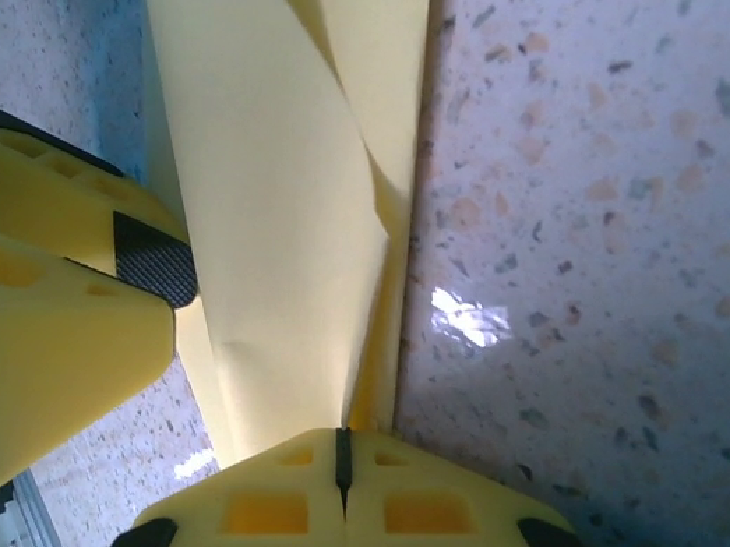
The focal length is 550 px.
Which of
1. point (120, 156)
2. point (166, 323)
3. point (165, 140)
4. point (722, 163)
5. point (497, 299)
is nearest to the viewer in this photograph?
point (722, 163)

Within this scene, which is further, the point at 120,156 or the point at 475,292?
the point at 120,156

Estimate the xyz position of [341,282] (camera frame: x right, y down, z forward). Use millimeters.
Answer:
(-4, 1, 89)

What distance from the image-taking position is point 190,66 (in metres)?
0.10

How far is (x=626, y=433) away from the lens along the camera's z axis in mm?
65

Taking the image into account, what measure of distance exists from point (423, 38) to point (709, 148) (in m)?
0.04

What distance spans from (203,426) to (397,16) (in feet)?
0.38

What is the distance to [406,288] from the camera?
85 millimetres

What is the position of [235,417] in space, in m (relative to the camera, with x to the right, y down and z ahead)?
(-0.028, 0.031, 0.118)

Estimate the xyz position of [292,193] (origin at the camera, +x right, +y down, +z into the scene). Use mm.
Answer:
(-12, -14, 92)

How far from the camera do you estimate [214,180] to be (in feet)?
0.35

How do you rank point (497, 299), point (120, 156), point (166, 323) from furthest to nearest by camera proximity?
point (120, 156) → point (166, 323) → point (497, 299)

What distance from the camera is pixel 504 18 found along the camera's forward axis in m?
0.07

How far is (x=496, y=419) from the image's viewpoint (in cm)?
7.8

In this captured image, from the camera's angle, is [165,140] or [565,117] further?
[165,140]

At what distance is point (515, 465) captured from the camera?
3.02 inches

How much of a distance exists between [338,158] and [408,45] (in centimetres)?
2.0

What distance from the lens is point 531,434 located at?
7.4 centimetres

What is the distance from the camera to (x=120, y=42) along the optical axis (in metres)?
0.14

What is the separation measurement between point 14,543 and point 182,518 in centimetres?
44.2
